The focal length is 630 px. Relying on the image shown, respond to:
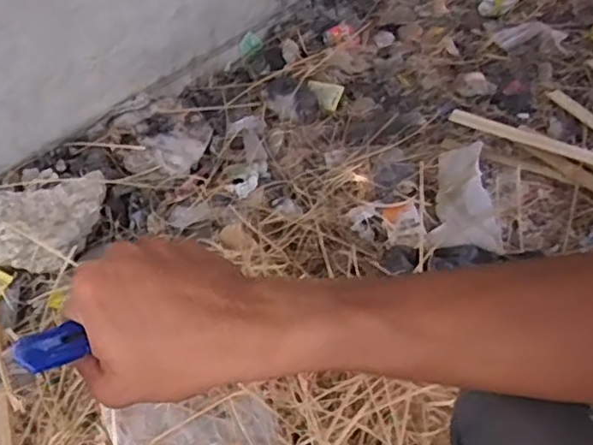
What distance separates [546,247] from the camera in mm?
1057

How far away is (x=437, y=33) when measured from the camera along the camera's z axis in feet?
5.064

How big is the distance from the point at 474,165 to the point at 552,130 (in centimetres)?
21.9

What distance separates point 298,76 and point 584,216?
63.0 centimetres

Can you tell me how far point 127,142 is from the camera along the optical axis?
1250mm

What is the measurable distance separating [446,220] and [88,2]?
77.4cm

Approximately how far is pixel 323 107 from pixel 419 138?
227 mm

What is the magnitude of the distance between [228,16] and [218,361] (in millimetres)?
1254

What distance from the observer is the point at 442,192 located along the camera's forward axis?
45.06 inches

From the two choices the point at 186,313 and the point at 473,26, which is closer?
the point at 186,313

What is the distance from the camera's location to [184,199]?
1.177m

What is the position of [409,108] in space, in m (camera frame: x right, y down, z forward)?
(0.244, -0.247, 1.379)

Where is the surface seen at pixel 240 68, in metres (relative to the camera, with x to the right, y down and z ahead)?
(-0.129, -0.357, 1.454)

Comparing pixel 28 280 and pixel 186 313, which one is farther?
pixel 28 280

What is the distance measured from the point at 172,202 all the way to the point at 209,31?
1.459 ft

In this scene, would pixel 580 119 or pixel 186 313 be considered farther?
pixel 580 119

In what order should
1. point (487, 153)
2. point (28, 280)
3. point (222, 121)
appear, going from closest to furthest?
point (28, 280), point (487, 153), point (222, 121)

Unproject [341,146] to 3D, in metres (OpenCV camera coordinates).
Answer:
(0.090, -0.151, 1.268)

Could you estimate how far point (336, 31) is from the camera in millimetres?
1535

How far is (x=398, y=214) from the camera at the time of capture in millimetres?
1086

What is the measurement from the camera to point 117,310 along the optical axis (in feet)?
1.067

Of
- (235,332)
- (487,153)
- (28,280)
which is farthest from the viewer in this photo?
(487,153)

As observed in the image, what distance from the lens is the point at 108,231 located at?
113.0 centimetres
